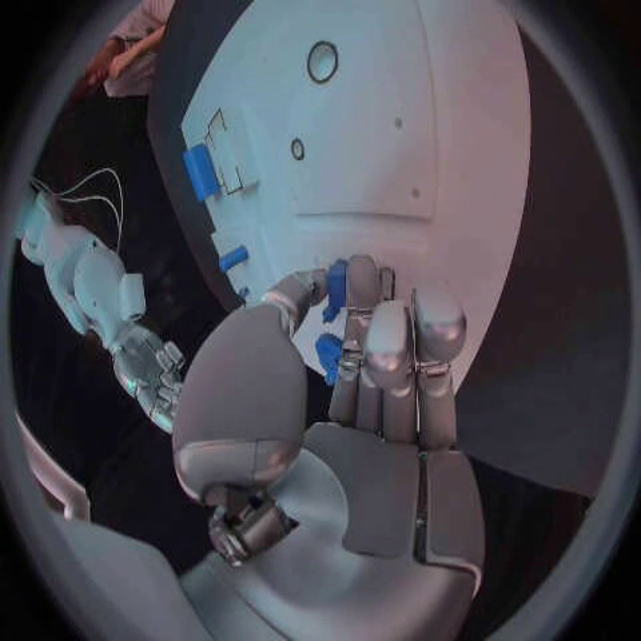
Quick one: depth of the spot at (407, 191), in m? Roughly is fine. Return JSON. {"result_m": 0.08}
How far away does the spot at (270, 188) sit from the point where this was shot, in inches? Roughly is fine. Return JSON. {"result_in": 6}
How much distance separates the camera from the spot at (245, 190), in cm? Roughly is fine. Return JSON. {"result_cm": 17}
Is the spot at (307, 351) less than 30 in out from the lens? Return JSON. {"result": true}
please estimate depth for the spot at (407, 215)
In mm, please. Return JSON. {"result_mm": 94}
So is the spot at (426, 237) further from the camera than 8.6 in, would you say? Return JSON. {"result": false}
